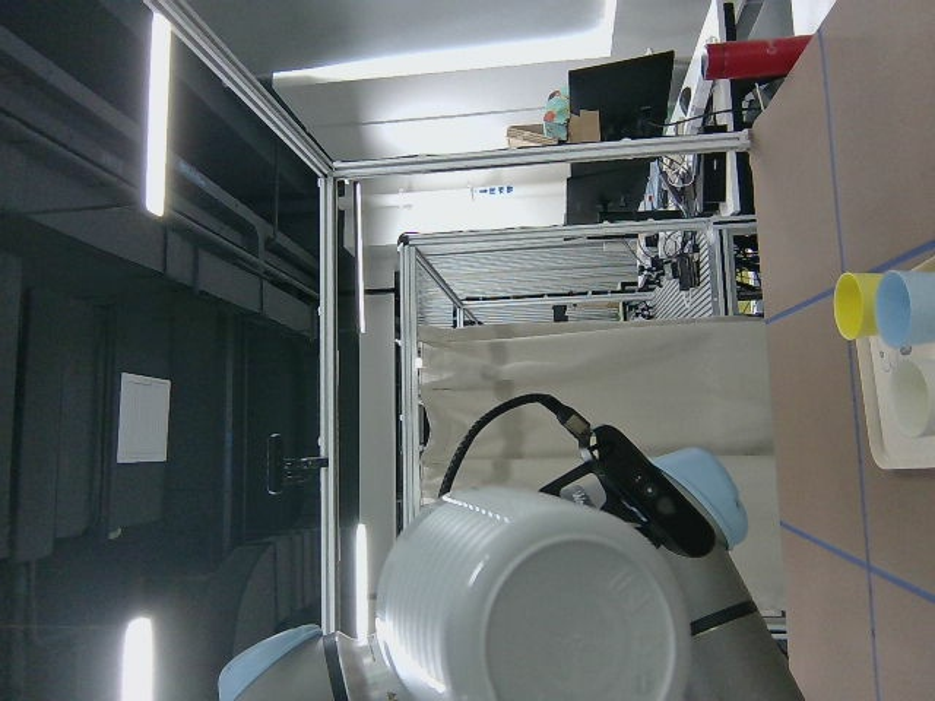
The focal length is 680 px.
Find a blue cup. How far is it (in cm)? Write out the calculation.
Position in the image: (903, 292)
Edge pixels: (905, 272), (905, 345)
Size in pixels = 345 − 272 = 73 px
Real size ≈ 7.0 cm
Depth = focal length × real size / size in pixels = 680 × 7.0 / 73 = 65.2 cm
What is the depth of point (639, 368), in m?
1.920
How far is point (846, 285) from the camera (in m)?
0.776
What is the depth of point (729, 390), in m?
1.872
